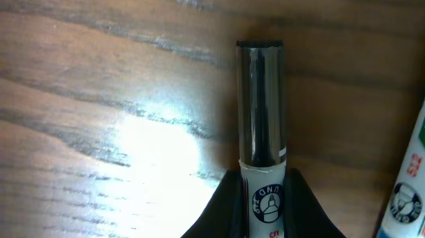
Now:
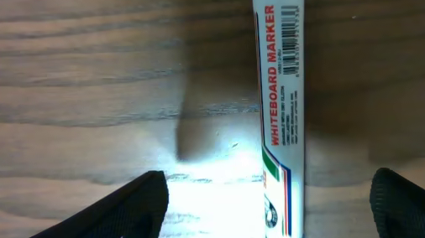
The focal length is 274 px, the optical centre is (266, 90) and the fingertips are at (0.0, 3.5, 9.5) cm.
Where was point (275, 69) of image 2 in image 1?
out of view
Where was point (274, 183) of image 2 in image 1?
out of view
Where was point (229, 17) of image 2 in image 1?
out of view
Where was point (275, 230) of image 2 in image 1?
[410, 227]
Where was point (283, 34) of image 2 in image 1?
out of view
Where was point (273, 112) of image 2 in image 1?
out of view
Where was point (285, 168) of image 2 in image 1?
out of view
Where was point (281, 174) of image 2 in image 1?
out of view
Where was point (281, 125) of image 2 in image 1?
out of view
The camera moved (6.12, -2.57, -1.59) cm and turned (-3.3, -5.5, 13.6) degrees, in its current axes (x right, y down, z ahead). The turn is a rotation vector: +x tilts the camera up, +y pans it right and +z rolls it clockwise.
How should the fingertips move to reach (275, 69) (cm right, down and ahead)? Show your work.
Same point in image 1: out of view, so can't triangulate
Depth ≈ 8.5 cm
Right of the camera = (x - centre x) · depth / focal length = (275 - 266) · 8.5 / 274 = 0.3 cm
Down from the camera = (y - centre y) · depth / focal length = (69 - 90) · 8.5 / 274 = -0.7 cm
From the fingertips = (right, down, depth) - fingertips = (0.3, -0.7, 8.5) - (0.0, 3.5, 9.5) = (0.3, -4.2, -1.0) cm
Between the fingers? no
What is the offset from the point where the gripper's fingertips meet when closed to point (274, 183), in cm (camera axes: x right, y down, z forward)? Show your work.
Same point in image 1: out of view, so can't triangulate
Depth ≈ 9.6 cm
Right of the camera = (x - centre x) · depth / focal length = (274 - 266) · 9.6 / 274 = 0.3 cm
Down from the camera = (y - centre y) · depth / focal length = (183 - 90) · 9.6 / 274 = 3.3 cm
From the fingertips = (right, down, depth) - fingertips = (0.3, 3.3, 9.6) - (0.0, 3.5, 9.5) = (0.3, -0.2, 0.1) cm
Between the fingers? yes
